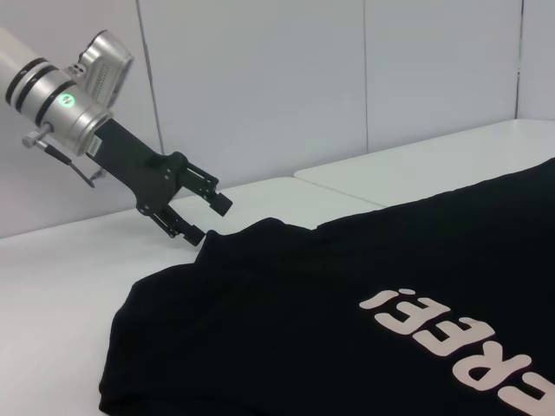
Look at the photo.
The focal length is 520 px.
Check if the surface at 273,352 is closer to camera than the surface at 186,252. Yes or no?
yes
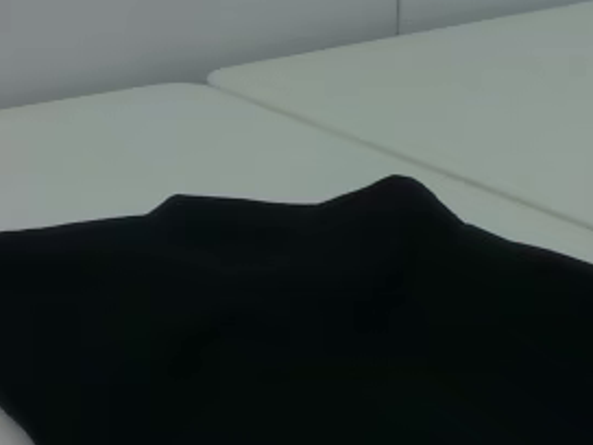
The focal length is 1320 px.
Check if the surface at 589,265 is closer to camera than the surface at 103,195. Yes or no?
yes
